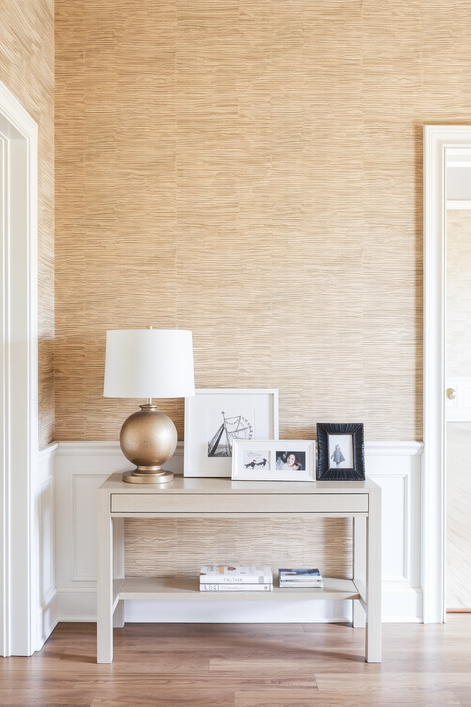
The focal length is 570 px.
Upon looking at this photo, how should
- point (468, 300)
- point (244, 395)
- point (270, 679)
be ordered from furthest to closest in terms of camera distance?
point (468, 300), point (244, 395), point (270, 679)

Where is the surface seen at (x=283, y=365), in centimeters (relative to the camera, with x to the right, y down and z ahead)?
(23, 5, 265)

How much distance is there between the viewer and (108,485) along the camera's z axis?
7.48ft

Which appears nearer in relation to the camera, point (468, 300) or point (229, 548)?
point (229, 548)

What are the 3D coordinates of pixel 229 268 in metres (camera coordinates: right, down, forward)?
(-0.03, -0.40, 2.64)

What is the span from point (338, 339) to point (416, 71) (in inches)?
51.1

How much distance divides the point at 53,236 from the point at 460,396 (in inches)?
137

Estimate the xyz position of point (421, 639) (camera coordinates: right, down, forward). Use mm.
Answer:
(810, 1242, 2457)

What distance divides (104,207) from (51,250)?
0.32 metres

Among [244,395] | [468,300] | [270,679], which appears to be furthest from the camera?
[468,300]

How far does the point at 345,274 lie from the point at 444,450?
942 mm

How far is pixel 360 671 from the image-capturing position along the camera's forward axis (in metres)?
2.19

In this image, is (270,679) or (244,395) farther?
(244,395)

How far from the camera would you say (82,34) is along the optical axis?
8.61 feet

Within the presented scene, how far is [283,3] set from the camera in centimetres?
264

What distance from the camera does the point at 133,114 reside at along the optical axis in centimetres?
263

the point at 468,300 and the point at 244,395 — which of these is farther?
the point at 468,300

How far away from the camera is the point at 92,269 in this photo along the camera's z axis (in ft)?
8.68

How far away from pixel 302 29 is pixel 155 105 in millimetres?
774

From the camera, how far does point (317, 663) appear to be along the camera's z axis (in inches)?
88.4

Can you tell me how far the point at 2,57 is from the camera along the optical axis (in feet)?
6.68

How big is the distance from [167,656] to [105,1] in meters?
2.91

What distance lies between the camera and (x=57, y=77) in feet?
8.62
